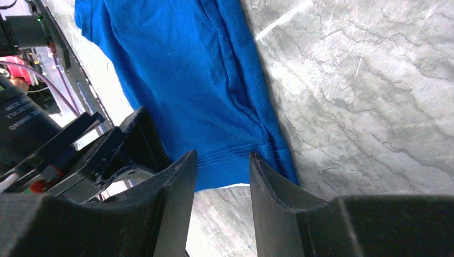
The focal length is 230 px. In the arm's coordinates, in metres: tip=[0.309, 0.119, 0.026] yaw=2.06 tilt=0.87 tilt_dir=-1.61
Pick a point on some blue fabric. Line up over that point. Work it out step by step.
Blue fabric: at (177, 45)
Spot straight below the gripper: (238, 147)
Offset right in the image ≈ -0.056 m
Offset up in the image ≈ 0.061 m
Image right, in the arm's axes = (cos(yaw), sin(yaw)) = (cos(2.06), sin(2.06)) = (-0.470, 0.883)
Image up, in the arm's axes = (-sin(yaw), cos(yaw)) = (-0.883, -0.470)
Move = offset right × image right + offset up × image up = -0.056 × (-0.470, 0.883) + 0.061 × (-0.883, -0.470) = (-0.028, -0.078) m
New position = tip + move = (0.309, 0.119) + (-0.028, -0.078) = (0.281, 0.041) m
Distance to move = √((-0.028)² + (-0.078)²) = 0.083 m
Lined up already (within 0.02 m)? 0.083 ≥ 0.02, so no
